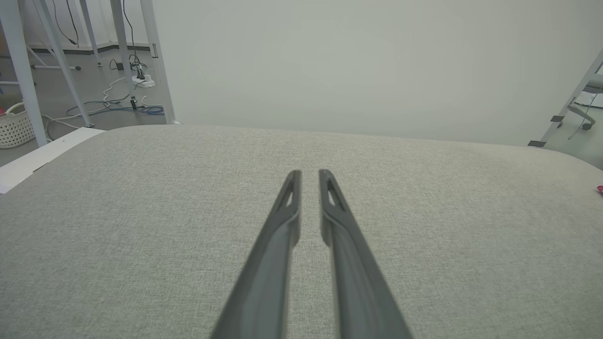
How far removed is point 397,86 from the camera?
0.636m

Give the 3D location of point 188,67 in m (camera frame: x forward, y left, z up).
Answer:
(0.610, 0.300, 0.251)

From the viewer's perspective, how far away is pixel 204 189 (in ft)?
0.916

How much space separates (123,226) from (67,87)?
213.2 centimetres

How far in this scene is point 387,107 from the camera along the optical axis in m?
0.670

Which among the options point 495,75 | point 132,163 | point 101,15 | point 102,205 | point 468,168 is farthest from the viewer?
point 101,15

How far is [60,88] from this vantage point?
61.28 inches

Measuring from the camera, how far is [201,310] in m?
0.173

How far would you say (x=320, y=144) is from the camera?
0.404 m

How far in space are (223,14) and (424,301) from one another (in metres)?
0.649

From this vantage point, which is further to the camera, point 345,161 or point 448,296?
point 345,161

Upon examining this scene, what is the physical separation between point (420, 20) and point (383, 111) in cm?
24.0

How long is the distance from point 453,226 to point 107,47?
3.293 meters

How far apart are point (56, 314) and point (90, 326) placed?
0.031m

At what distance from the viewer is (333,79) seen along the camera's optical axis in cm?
62.6

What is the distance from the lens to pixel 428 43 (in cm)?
57.4

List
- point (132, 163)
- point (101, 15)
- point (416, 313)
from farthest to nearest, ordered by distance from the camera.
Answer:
point (101, 15) > point (132, 163) > point (416, 313)

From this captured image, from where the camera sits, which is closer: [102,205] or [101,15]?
[102,205]

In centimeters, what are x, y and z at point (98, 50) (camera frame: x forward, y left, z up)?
(230.4, 209.6, 115.2)

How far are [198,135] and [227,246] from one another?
0.817ft

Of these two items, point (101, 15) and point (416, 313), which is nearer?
point (416, 313)

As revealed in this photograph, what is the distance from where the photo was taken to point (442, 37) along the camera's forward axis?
56.7 cm

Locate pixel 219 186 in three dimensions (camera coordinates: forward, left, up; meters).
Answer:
(0.285, 0.100, -0.031)
